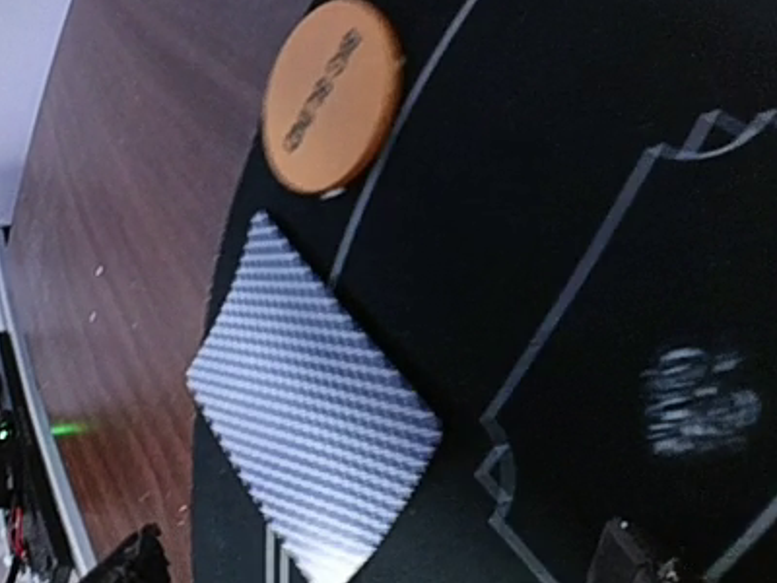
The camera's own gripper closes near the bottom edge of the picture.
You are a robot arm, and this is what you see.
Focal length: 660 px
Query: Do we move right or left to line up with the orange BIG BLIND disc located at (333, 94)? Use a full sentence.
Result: To bring the tool in line with the orange BIG BLIND disc located at (333, 94), nudge it left.
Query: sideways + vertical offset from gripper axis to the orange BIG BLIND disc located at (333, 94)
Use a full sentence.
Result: The alignment correction needed for the orange BIG BLIND disc located at (333, 94) in gripper coordinates is 0.5 inches left and 2.0 inches up.
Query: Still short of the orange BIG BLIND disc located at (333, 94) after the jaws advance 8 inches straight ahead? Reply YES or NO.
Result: NO
